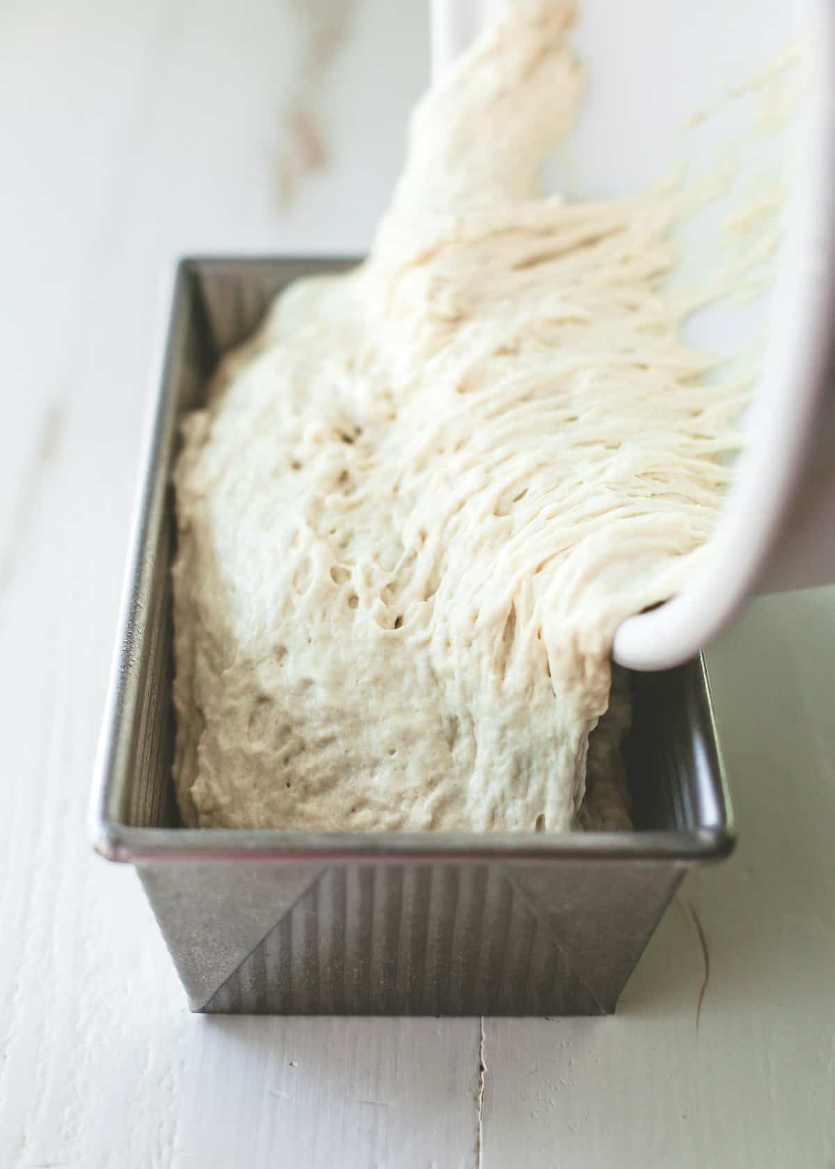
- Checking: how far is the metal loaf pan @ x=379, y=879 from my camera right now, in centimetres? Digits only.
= 39.4
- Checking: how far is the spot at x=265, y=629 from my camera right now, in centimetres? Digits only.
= 44.8
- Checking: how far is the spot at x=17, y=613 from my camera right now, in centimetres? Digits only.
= 53.3
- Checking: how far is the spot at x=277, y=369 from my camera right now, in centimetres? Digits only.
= 52.0
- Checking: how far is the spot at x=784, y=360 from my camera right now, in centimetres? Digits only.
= 33.4
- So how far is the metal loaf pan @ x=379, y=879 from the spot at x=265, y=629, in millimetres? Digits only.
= 79
